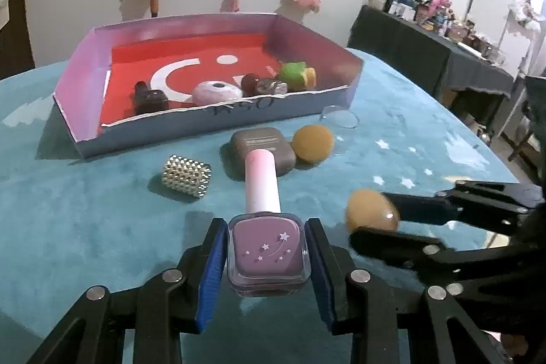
Operator: Reading the photo right to left like a line of Arabic text, do you come to the studded silver cylinder at 187,175 before or after the photo's centre?
Robot: after
Operator: Suppose the orange puff at 370,215 and the studded silver cylinder at 187,175 swapped spots. In the image, which side of the orange puff at 370,215 would the studded silver cylinder at 187,175 then be on: right or left?
Robot: right
Operator: If the purple nail polish bottle at 267,255 and the orange puff at 370,215 were packed in a box in reverse order from how the photo shows them, which side would the purple nail polish bottle at 267,255 be on, left or right?
Robot: right
